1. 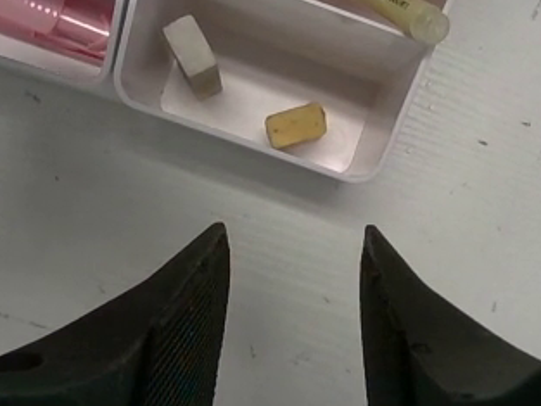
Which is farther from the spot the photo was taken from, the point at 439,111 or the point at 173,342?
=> The point at 439,111.
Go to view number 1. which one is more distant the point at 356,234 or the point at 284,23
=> The point at 356,234.
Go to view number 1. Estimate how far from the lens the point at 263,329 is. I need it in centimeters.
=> 30.0 cm.
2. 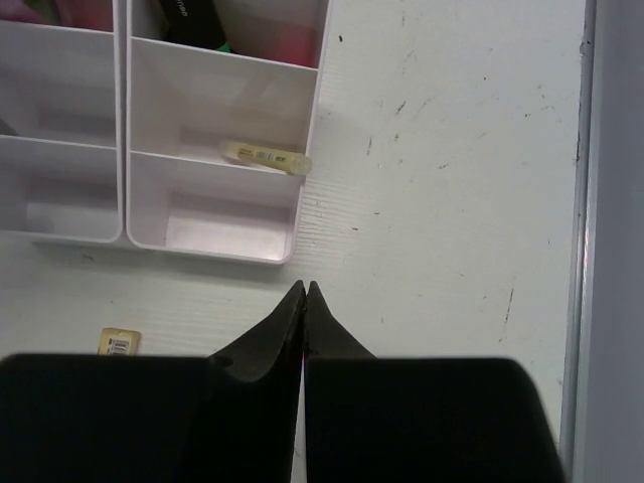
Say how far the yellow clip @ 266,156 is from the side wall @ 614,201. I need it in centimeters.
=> 33.0 cm.
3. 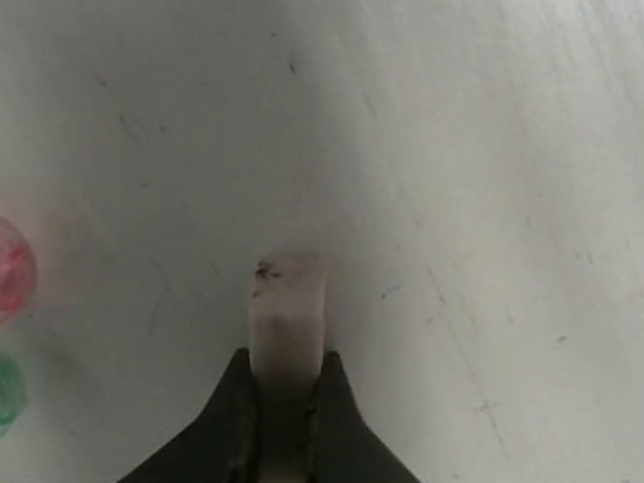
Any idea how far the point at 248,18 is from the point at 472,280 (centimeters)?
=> 5.9 cm.
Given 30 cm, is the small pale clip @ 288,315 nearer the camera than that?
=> Yes.
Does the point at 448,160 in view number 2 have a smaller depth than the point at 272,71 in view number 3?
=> No.
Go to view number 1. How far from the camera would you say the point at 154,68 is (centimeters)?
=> 26.6 cm.
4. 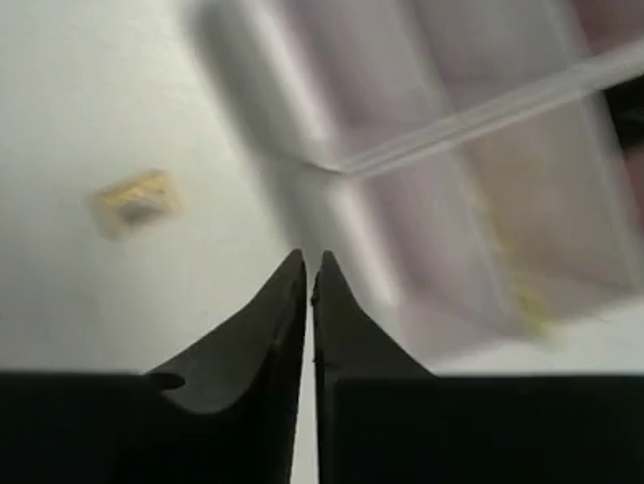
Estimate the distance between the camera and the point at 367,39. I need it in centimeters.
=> 27.2 cm.
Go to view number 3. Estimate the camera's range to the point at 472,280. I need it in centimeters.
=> 13.9 cm.
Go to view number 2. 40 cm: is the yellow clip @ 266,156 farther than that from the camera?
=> No.
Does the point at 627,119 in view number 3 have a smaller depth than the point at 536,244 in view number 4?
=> Yes.
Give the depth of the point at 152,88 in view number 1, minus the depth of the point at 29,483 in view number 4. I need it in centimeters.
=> 24.2 cm.
